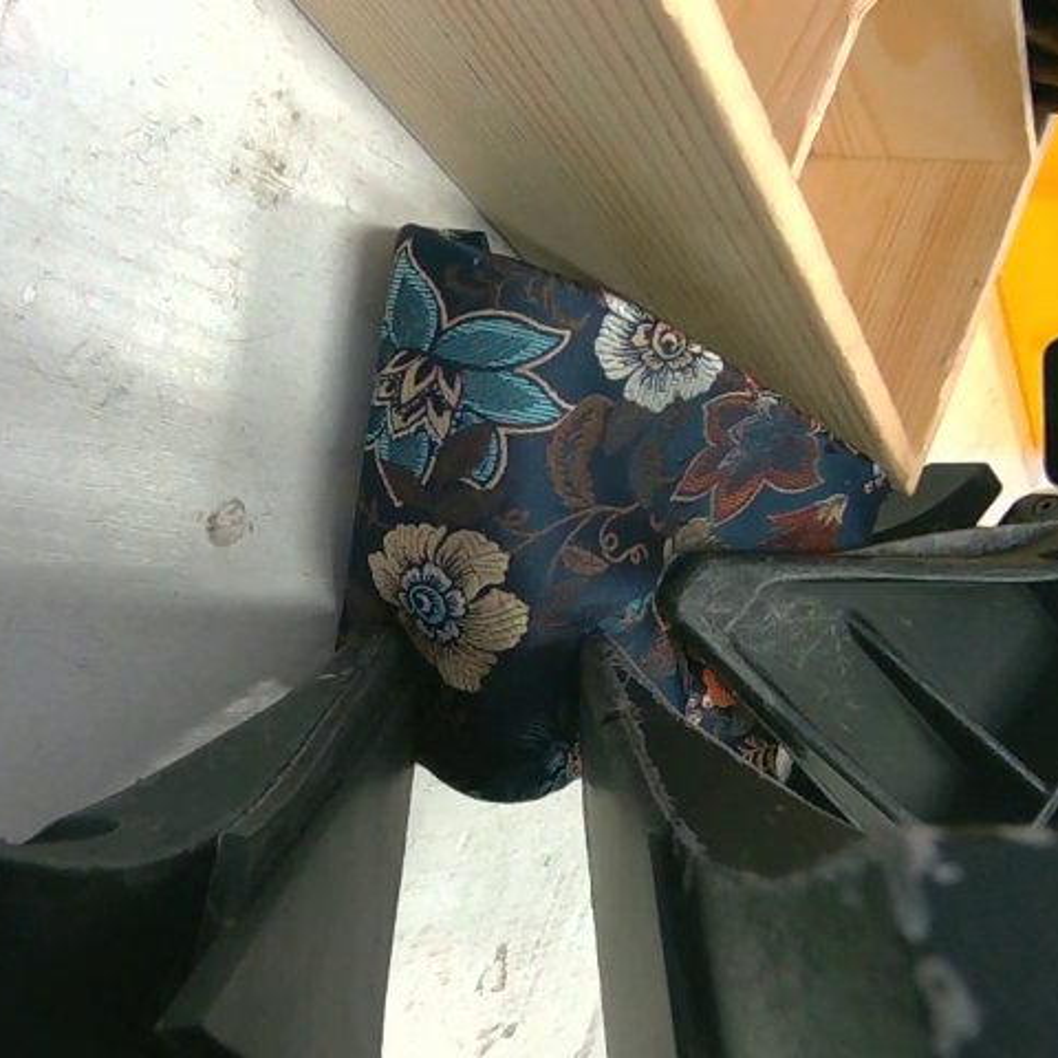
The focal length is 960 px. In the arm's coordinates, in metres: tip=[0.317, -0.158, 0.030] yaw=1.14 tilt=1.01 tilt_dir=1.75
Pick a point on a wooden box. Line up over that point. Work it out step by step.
Wooden box: at (743, 155)
Where the gripper would land: (488, 649)
Offset right in the picture ≈ 0.010 m
Offset up in the picture ≈ 0.071 m
Picture right, in the arm's axes = (cos(yaw), sin(yaw)) = (cos(1.14), sin(1.14)) = (0.418, 0.909)
Picture up, in the arm's axes = (-sin(yaw), cos(yaw)) = (-0.909, 0.418)
Move = offset right × picture right + offset up × picture up = 0.010 × (0.418, 0.909) + 0.071 × (-0.909, 0.418) = (-0.060, 0.039) m
New position = tip + move = (0.317, -0.158) + (-0.060, 0.039) = (0.257, -0.119) m
Length of the move = √((-0.060)² + 0.039²) = 0.072 m
Lined up to begin with (within 0.02 m)? 0.072 ≥ 0.02, so no
